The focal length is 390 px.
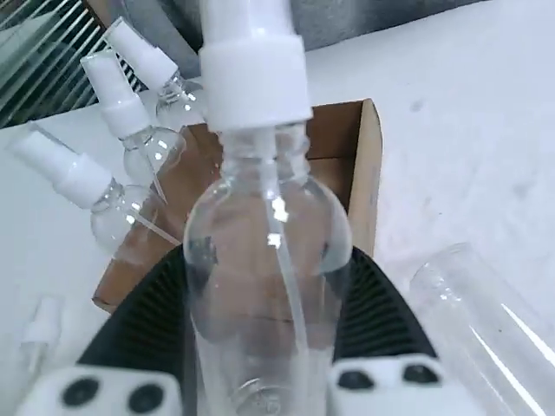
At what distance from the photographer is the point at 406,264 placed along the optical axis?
0.779ft

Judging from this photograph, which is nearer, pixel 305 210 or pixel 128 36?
pixel 305 210

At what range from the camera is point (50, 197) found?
43.0 centimetres

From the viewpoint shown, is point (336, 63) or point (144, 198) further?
point (336, 63)

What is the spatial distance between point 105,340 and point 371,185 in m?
0.188

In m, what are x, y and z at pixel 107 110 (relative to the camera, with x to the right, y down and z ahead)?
(-0.091, -0.050, 0.201)

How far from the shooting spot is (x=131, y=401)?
7.0 centimetres

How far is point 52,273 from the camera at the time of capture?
34.5 cm

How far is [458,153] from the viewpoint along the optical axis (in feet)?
0.918

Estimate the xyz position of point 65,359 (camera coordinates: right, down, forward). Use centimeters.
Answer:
(-15.7, 10.7, 27.9)

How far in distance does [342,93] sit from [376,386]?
33.5 cm

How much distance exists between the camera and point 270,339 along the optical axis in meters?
0.107

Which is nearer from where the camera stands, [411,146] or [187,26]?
[411,146]

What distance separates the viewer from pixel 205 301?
0.107 meters

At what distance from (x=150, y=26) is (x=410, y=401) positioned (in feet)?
1.479

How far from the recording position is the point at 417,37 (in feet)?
1.287

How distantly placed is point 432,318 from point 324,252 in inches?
5.40
